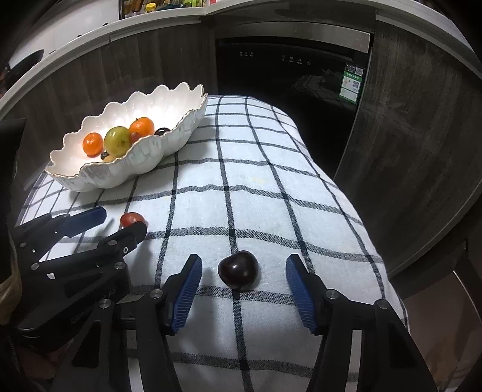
- At what distance from the camera does the bowl appear? A rough figure will do. Answer in a sentence.
- The estimated depth of the bowl from the camera is 29 cm.
- how wide would u say the dark cherry seen at x=238, y=270 is
A rough figure will do. Answer in a sentence.
- The physical width of the dark cherry seen at x=238, y=270 comes out to 3 cm.
- Distance from camera: which is greater, the cloth seen at x=245, y=184 or the dark cherry seen at x=238, y=270? Answer in a sentence.
- Of the cloth seen at x=245, y=184 and the dark cherry seen at x=238, y=270, the more remote from the camera is the cloth.
